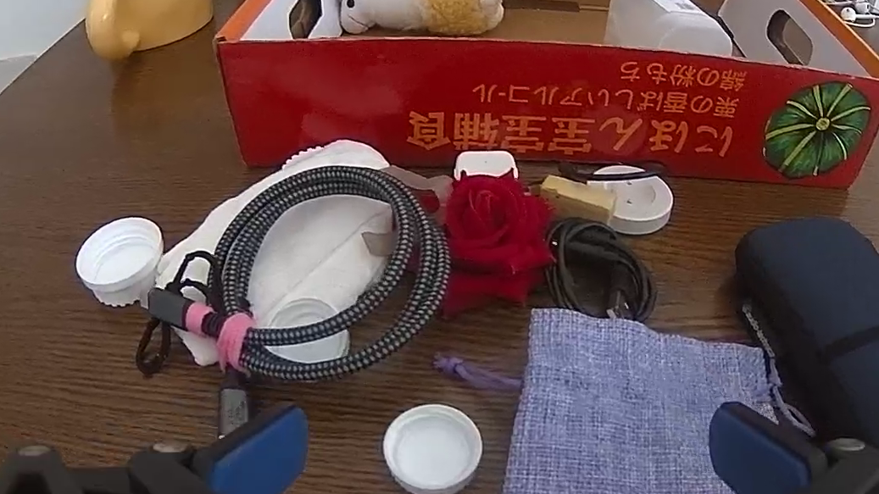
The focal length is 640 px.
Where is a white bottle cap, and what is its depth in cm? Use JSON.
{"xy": [430, 446], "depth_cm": 19.0}
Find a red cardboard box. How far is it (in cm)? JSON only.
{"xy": [792, 108], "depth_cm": 27.7}
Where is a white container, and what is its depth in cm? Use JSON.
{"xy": [647, 13], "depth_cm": 31.8}
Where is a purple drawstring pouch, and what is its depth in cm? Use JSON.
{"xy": [614, 491], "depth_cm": 17.9}
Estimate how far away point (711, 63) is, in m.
0.261
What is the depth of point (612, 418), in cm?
19.2
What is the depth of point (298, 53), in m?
0.255
